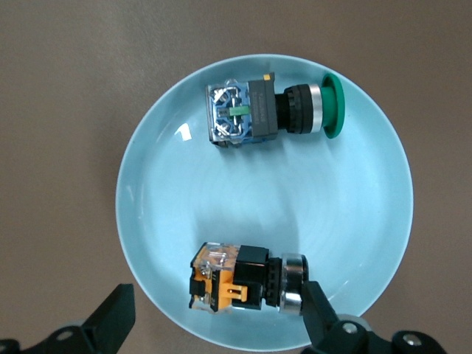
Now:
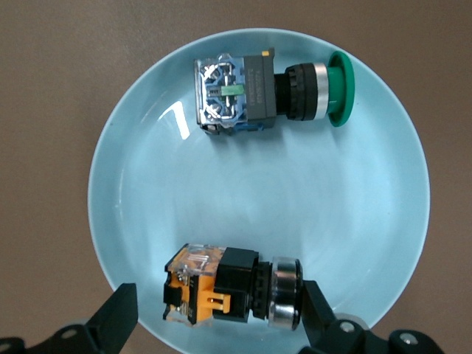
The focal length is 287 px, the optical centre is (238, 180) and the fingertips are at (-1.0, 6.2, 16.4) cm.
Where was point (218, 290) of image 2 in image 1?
[237, 282]
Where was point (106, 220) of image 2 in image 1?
[131, 224]
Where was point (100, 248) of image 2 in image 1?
[127, 248]
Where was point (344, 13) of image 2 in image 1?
[335, 36]
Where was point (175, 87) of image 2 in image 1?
[186, 107]
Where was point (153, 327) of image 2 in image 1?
[175, 317]
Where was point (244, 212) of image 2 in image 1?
[251, 214]
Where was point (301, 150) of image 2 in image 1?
[300, 159]
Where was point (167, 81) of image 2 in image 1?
[180, 102]
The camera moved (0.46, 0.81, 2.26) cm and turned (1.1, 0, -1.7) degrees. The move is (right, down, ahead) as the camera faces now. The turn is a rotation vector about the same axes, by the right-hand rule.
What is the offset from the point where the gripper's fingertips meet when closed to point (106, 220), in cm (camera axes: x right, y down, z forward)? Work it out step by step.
Match in image 1: (131, 224)
Lens distortion: small
With the camera's turn undone = (131, 224) rotated by (-1.1, 0, 1.7) degrees = (129, 226)
Disparity in x = 129 - 106 = 23 px
Pixels from centre = 129 - 238 = -109 px
Depth = (focal length * move right - pixels from centre * move ahead) / disparity = (287 * 0.46 - (-109) * 2.26) / 23 = (132.02 - (-246.34)) / 23 = 378.36 / 23 = 16.5 cm
Right of the camera = (x - centre x) * depth / focal length = (106 - 238) * 16.5 / 287 = -7.6 cm
Down from the camera = (y - centre y) * depth / focal length = (220 - 180) * 16.5 / 287 = 2.3 cm
Offset = (right, down, depth) - fingertips = (-7.6, 2.3, 16.5) - (-1.0, 6.2, 16.4) = (-6.6, -3.9, 0.1) cm
Between the fingers? no
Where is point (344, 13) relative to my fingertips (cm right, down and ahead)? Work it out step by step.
Match in image 1: (335, 36)
Lens distortion: small
With the camera's turn undone = (335, 36) rotated by (-1.1, 0, 1.7) degrees = (338, 46)
Disparity in y = 46 - 13 = 33 px
Pixels from centre = 46 - 180 = -134 px
Depth = (focal length * move down - pixels from centre * move ahead) / disparity = (287 * 0.81 - (-134) * 2.26) / 33 = (232.47 - (-302.84)) / 33 = 535.31 / 33 = 16.2 cm
Right of the camera = (x - centre x) * depth / focal length = (344 - 238) * 16.2 / 287 = 6.0 cm
Down from the camera = (y - centre y) * depth / focal length = (13 - 180) * 16.2 / 287 = -9.4 cm
Offset = (right, down, depth) - fingertips = (6.0, -9.4, 16.2) - (-1.0, 6.2, 16.4) = (7.0, -15.6, -0.2) cm
Between the fingers? no
